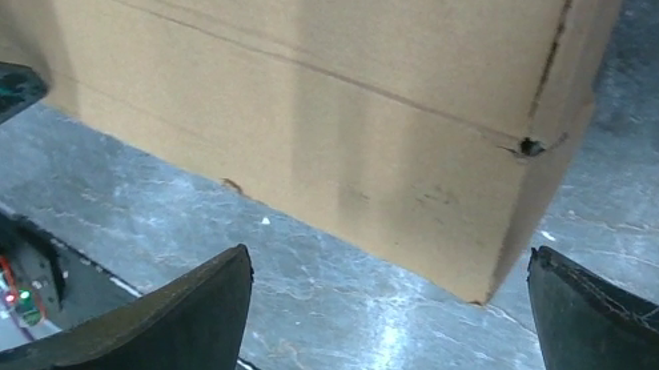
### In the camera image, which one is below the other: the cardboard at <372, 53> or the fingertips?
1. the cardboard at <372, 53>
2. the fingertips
2.

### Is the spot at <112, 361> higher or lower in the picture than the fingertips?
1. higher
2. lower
2.

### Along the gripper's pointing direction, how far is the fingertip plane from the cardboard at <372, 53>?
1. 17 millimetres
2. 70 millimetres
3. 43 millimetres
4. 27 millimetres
4.

